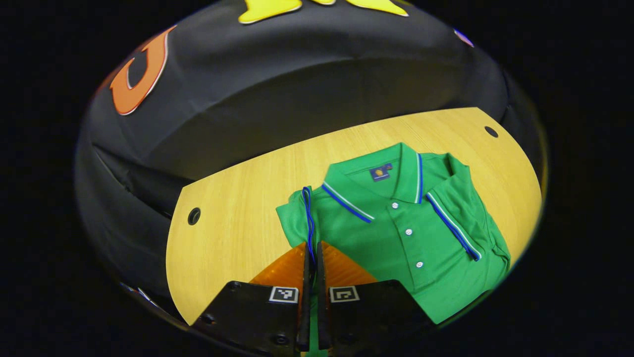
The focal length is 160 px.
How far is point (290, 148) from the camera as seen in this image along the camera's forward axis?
1.105ft

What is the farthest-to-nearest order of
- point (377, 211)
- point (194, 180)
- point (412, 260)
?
1. point (194, 180)
2. point (377, 211)
3. point (412, 260)

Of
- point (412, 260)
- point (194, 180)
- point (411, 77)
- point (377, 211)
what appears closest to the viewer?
point (412, 260)

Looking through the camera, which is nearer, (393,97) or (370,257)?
(370,257)

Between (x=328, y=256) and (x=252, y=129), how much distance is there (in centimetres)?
30.0

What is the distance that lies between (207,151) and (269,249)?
0.293 m

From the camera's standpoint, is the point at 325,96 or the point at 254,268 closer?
the point at 254,268

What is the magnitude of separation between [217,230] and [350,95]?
0.398 m

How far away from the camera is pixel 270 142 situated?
33.0cm

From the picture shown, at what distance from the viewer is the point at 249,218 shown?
252mm

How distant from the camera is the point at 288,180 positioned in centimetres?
28.1

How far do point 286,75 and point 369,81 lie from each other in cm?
16.0

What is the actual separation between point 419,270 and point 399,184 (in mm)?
135

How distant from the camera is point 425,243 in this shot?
0.469ft

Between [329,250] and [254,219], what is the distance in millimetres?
167

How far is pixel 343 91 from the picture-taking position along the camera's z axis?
256mm

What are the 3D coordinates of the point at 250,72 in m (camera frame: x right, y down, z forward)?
(-0.114, -0.220, 0.196)

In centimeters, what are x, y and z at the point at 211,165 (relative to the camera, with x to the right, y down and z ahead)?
(-27.3, -5.1, 34.7)

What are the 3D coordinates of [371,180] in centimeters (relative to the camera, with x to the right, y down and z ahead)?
(8.2, -0.3, 22.3)

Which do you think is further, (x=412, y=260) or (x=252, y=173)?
(x=252, y=173)

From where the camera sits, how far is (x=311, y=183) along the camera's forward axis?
26.3 centimetres

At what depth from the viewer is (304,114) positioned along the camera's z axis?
0.947ft

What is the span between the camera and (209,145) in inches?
11.72
